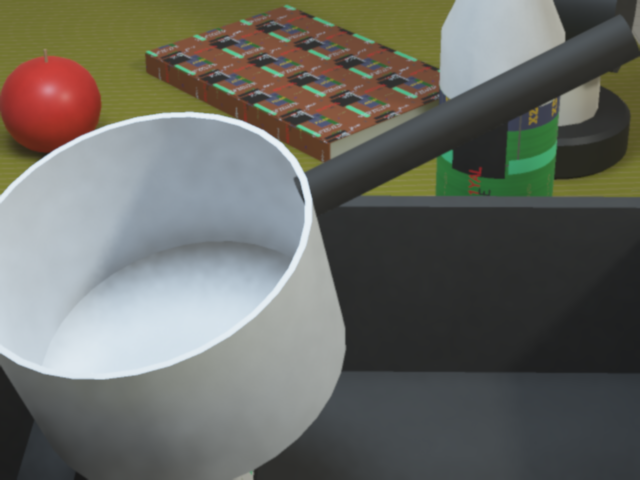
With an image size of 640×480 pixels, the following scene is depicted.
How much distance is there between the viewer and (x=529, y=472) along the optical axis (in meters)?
0.868

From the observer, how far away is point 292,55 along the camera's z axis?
4.390 ft

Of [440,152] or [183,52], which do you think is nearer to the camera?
[440,152]

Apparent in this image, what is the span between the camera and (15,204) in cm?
77.3

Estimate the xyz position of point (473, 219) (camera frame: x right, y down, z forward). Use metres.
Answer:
(0.090, -0.012, 0.898)

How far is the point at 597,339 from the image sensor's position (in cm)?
93.9

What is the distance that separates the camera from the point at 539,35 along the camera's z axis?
92.1cm

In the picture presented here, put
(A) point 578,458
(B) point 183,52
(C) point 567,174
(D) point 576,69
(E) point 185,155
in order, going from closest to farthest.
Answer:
(D) point 576,69
(E) point 185,155
(A) point 578,458
(C) point 567,174
(B) point 183,52

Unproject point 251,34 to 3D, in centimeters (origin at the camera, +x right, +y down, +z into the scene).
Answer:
(-6.1, -18.4, 137.9)

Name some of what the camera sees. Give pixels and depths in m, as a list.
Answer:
- pot (197, 260): 0.837 m

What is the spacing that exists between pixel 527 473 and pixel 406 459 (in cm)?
6.9

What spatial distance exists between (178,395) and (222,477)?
69mm

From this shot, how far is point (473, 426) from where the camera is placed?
0.905m

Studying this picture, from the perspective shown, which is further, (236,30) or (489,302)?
(236,30)

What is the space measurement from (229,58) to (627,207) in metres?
0.528

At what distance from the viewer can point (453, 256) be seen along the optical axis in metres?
0.911

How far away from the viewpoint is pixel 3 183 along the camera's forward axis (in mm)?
1178

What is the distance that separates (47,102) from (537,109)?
41.5cm
